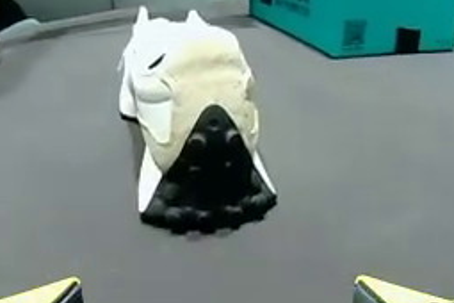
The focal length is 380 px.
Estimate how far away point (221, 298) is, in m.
0.193
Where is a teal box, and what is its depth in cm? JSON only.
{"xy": [355, 8], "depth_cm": 51.2}
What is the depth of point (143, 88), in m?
0.226
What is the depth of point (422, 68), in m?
0.517
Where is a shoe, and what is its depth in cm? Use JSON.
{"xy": [184, 70], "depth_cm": 20.9}
